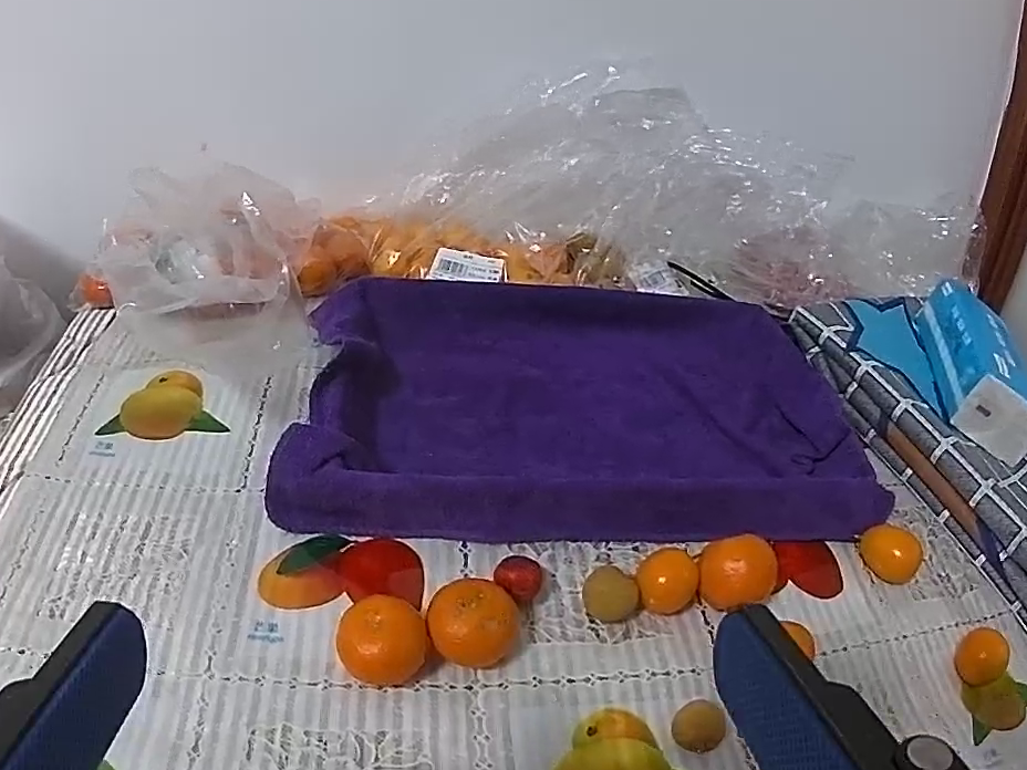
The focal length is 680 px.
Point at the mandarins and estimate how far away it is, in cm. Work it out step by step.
Location: (382, 640)
Edge pixels: (334, 640), (429, 640)
Size in the image = 429 - 334 = 95 px
Physical size ≈ 4.1 cm
Depth = focal length × physical size / size in the image = 680 × 4.1 / 95 = 29.3 cm
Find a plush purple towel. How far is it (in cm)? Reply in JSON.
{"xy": [571, 409], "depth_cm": 44.1}
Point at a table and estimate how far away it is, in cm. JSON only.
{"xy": [355, 766], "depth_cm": 25.4}
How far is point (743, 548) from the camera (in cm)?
31.0
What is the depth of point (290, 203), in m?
0.49
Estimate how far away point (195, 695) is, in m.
0.28
